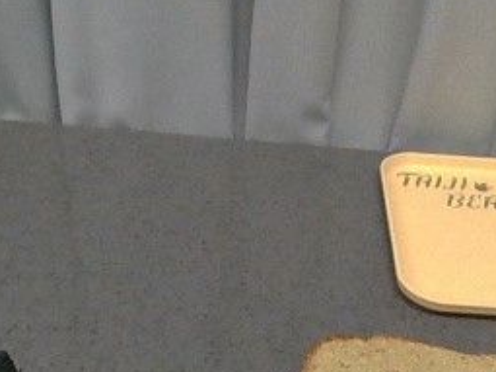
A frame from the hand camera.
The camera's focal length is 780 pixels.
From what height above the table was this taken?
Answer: It's 0.336 m up.
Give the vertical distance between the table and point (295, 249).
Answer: It's 0.000 m up.
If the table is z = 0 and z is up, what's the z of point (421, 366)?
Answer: It's 0.069 m up.
